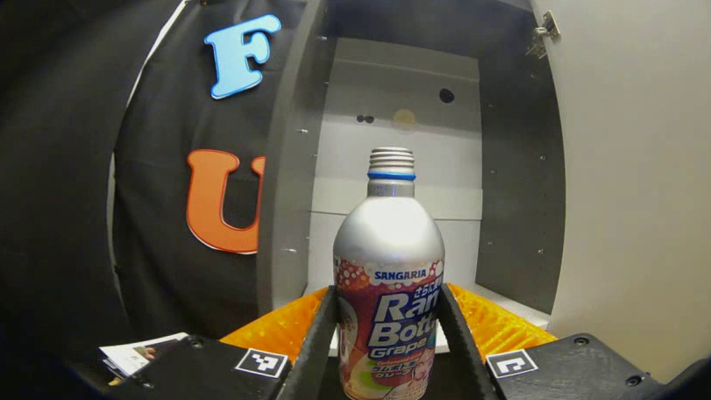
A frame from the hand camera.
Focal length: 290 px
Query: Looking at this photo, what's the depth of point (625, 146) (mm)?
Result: 182 millimetres
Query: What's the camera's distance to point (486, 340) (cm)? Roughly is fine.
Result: 9 centimetres
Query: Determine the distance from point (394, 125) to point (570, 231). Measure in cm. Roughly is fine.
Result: 40 centimetres
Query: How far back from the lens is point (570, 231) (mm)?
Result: 266 millimetres
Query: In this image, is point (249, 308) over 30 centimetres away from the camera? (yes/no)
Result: Yes
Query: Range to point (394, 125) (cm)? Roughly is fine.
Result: 55 centimetres
